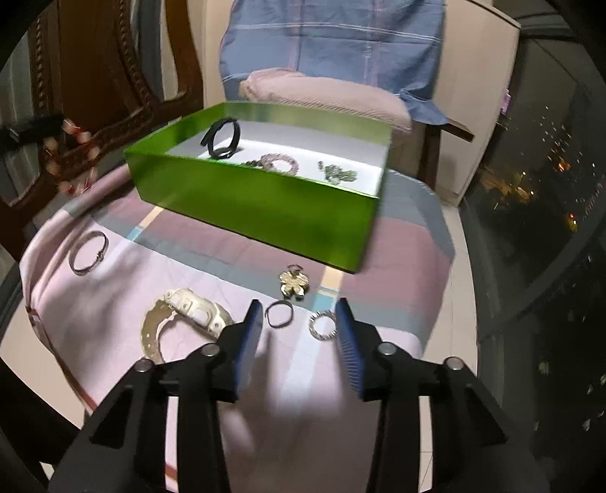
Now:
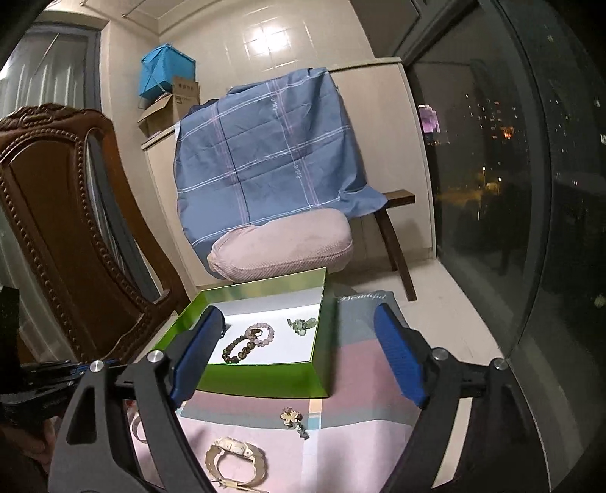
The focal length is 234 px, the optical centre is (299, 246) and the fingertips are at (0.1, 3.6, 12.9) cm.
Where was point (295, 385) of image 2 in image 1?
[318, 236]
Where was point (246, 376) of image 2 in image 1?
[250, 199]
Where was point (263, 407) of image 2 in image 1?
[255, 257]
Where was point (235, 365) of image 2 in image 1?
[245, 170]
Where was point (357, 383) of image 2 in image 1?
[395, 270]
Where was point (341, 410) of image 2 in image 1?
[368, 298]
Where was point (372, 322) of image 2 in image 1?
[421, 208]
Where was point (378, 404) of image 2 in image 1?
[418, 309]
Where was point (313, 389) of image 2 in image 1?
[340, 251]
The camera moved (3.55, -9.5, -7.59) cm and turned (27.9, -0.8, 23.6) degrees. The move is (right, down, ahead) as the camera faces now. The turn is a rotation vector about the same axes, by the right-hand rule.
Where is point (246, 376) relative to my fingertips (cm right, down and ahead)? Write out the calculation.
Match in image 1: (250, 199)
Lens distortion: too large to triangulate
Estimated depth ~ 24.1 cm
Right of the camera ~ -6.3 cm
Down from the camera ~ 15.3 cm
Offset = (right, down, depth) - fingertips = (-6.3, 15.3, 24.1) - (0.1, 3.6, 12.9) = (-6.4, 11.7, 11.2) cm
If I closed now, would that point be between the fingertips? no
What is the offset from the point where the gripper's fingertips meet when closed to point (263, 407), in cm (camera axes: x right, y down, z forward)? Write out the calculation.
Match in image 1: (255, 257)
Lens distortion: too large to triangulate
Estimated depth ~ 24.5 cm
Right of the camera ~ -4.6 cm
Down from the camera ~ 20.6 cm
Offset = (right, down, depth) - fingertips = (-4.6, 20.6, 24.5) - (0.1, 3.6, 12.9) = (-4.7, 17.0, 11.6) cm
If I closed now, would that point be between the fingertips? no
